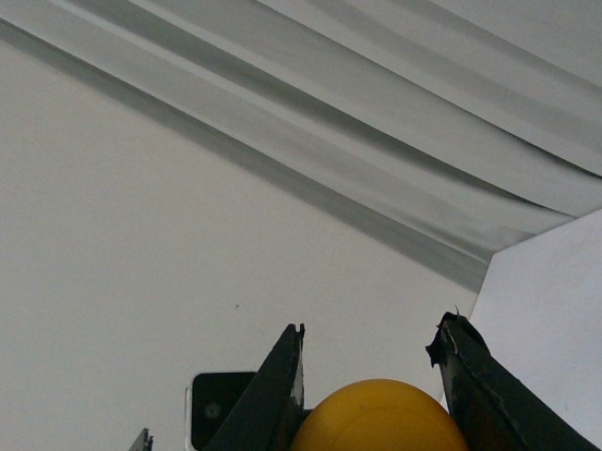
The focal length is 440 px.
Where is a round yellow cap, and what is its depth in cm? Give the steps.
Location: (378, 436)
Edges: (297, 434), (460, 434)
Span in pixels = 460 - 297 = 163 px
True span: about 3.0 cm
Distance from the camera = focal length * true span / span in pixels = 440 * 3.0 / 163 = 8.1 cm
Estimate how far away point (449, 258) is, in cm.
87.7
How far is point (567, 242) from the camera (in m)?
0.656
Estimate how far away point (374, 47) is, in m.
0.487
